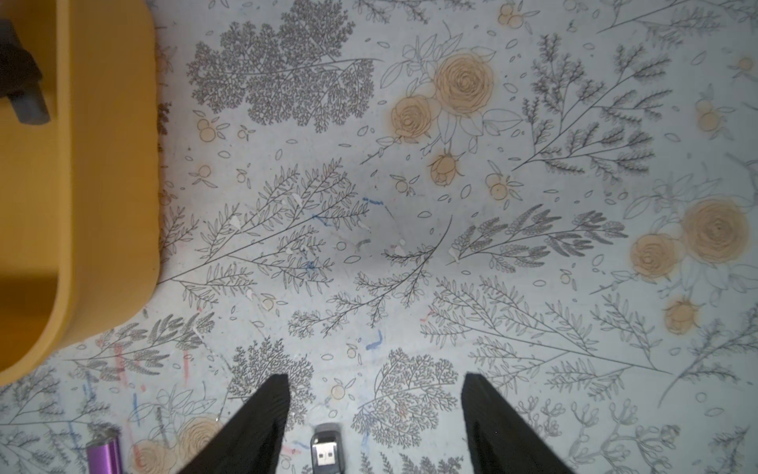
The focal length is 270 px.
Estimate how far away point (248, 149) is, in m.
0.184
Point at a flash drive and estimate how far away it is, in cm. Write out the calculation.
Pixel: (327, 458)
Edges: (311, 450), (341, 448)
Span in the image = √((341 − 311)² + (450 − 448)²) = 30 px
Actual span ≈ 2.0 cm
Distance from the camera = focal length × actual span / span in the image = 270 × 2.0 / 30 = 18.0 cm
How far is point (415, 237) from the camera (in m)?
0.177
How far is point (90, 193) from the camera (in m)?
0.129
